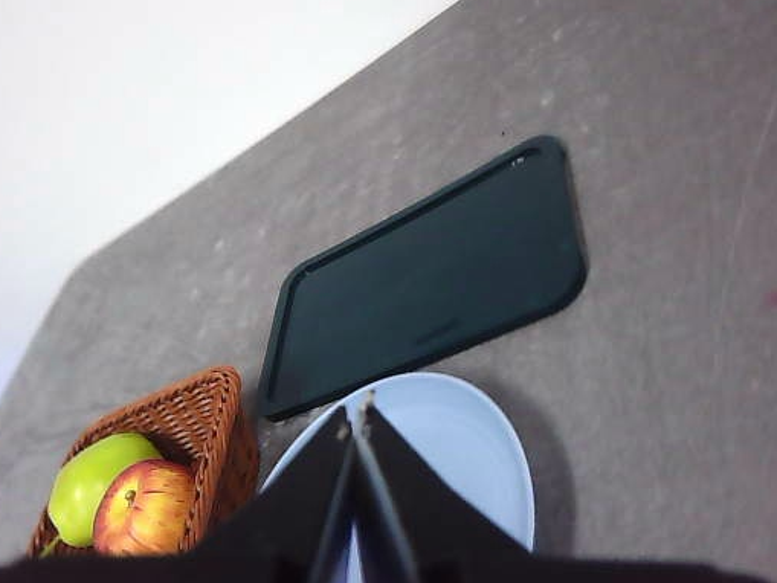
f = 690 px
lateral correction for the plate at pixel [466, 454]: Right
distance from camera to the plate at pixel [466, 454]: 0.370 metres
